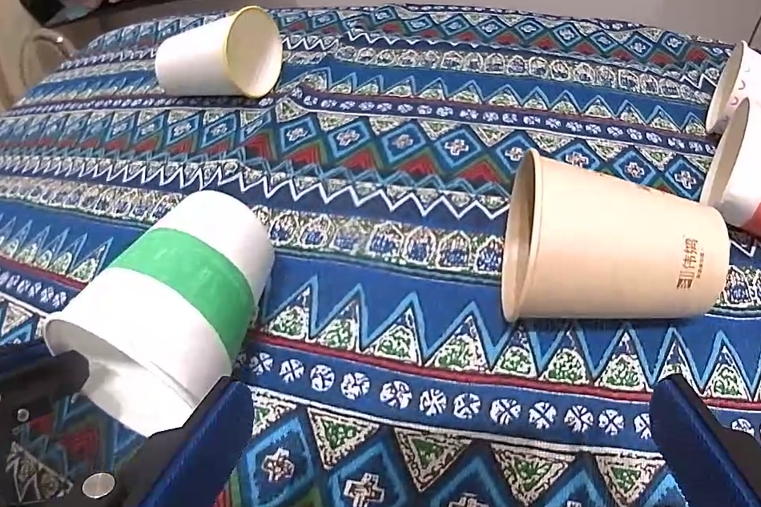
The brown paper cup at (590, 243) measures 54 mm across.
